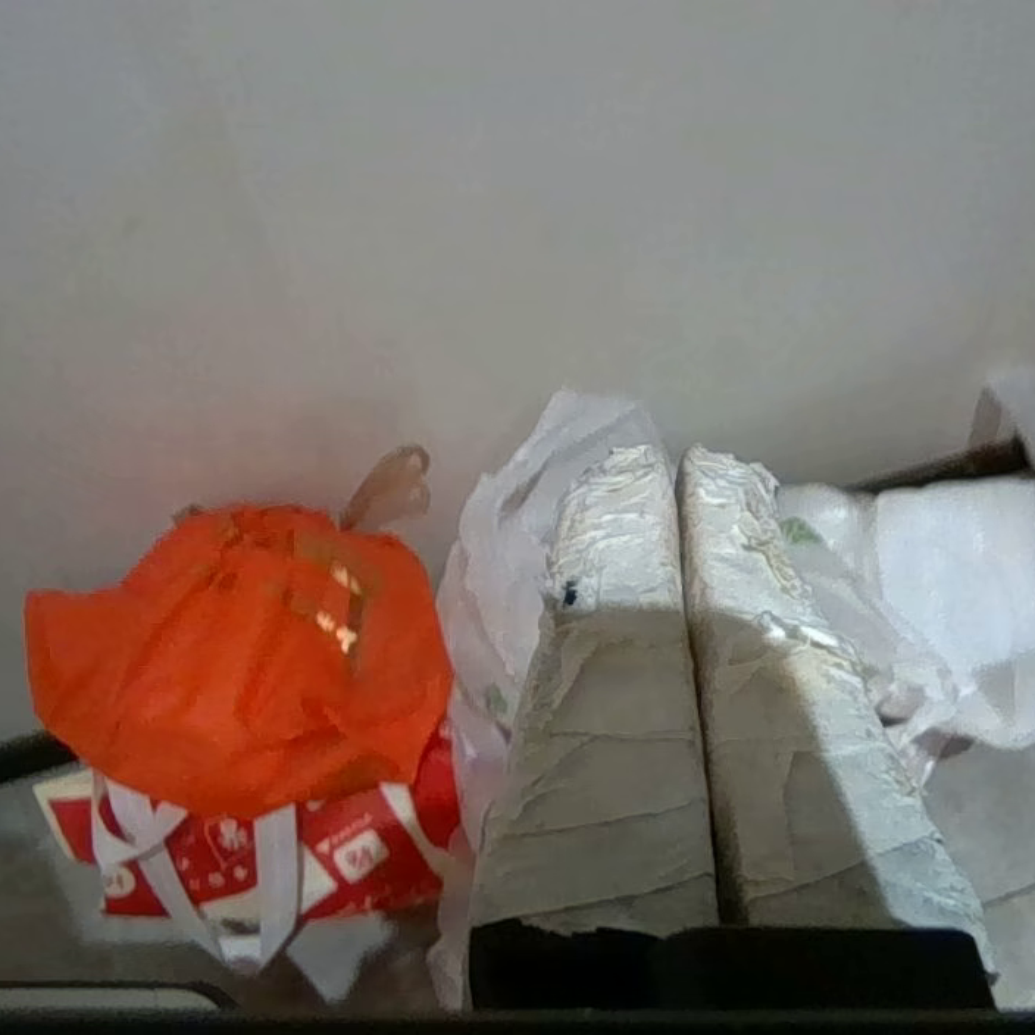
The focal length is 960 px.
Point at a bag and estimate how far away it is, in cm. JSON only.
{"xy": [241, 678], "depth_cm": 53.2}
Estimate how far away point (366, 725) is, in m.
0.57
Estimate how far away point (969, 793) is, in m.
0.77
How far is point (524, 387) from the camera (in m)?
0.68
